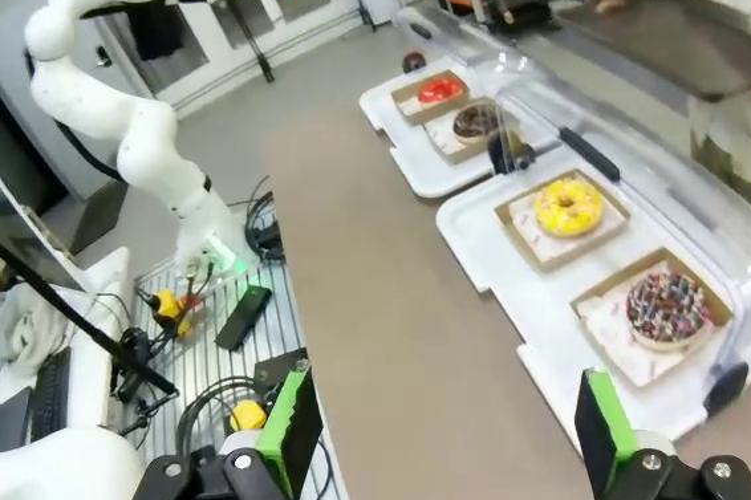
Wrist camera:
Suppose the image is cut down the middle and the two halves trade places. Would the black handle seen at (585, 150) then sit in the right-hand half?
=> no
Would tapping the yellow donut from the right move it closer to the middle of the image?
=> yes
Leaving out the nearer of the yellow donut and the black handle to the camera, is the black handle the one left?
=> no
